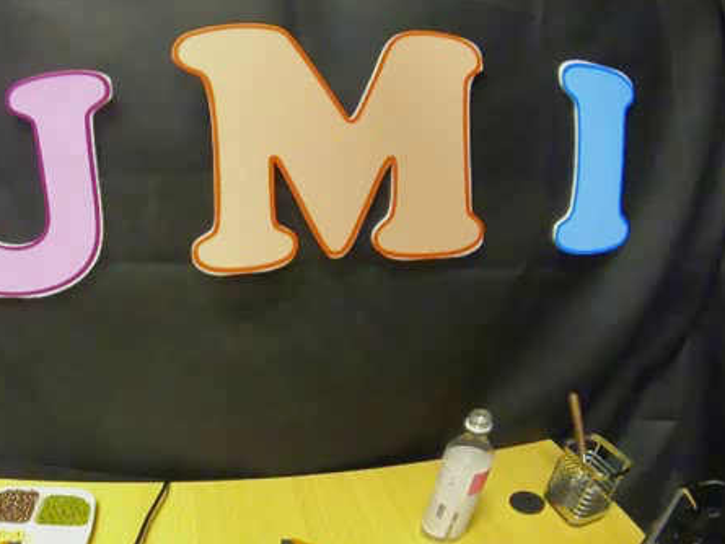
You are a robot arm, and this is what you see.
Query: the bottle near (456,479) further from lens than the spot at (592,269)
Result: no
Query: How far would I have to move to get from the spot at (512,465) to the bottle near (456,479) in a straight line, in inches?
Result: 9.8 inches
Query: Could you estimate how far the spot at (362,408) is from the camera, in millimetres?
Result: 671 millimetres
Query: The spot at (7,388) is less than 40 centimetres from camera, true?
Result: no
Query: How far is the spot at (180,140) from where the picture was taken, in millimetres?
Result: 517 millimetres
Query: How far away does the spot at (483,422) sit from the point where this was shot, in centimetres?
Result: 53.3 centimetres
